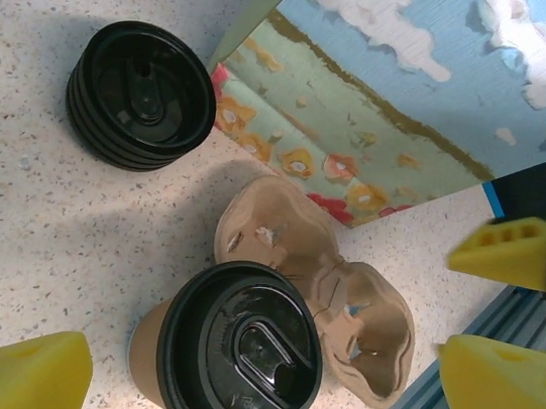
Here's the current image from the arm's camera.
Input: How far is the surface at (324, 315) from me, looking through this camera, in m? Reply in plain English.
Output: The camera sees the surface at (324, 315) at a depth of 0.301 m.
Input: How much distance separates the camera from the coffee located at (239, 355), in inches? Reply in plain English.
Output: The coffee located at (239, 355) is at a depth of 7.0 in.
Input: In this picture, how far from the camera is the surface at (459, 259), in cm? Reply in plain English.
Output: The surface at (459, 259) has a depth from the camera of 25.9 cm.
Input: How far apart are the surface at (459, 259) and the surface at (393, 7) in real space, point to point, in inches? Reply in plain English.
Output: distance from the surface at (459, 259) to the surface at (393, 7) is roughly 6.3 in
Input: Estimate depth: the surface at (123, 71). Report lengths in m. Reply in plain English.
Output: The distance between the lens and the surface at (123, 71) is 0.251 m.
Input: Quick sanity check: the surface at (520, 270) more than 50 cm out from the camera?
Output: no
